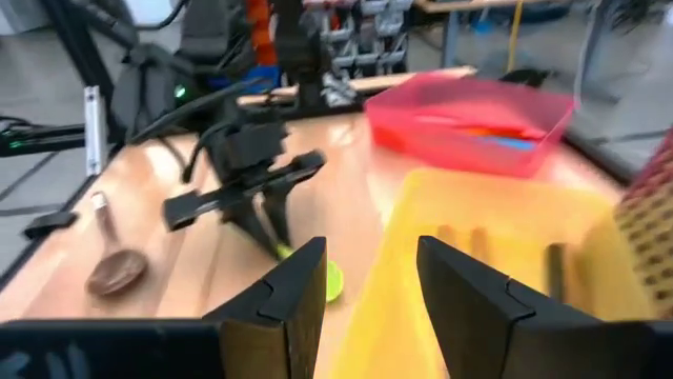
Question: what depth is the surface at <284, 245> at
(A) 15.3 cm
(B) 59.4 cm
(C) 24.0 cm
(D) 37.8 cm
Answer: D

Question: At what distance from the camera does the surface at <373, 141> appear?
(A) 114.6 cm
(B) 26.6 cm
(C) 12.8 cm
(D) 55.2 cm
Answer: D

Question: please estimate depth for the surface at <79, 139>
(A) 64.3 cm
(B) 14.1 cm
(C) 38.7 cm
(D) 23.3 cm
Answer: A

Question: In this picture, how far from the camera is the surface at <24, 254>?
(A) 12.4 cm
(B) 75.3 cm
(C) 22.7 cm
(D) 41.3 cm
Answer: D

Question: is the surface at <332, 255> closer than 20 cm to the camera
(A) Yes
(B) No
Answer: B

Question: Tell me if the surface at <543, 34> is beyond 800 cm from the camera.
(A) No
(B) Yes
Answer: A

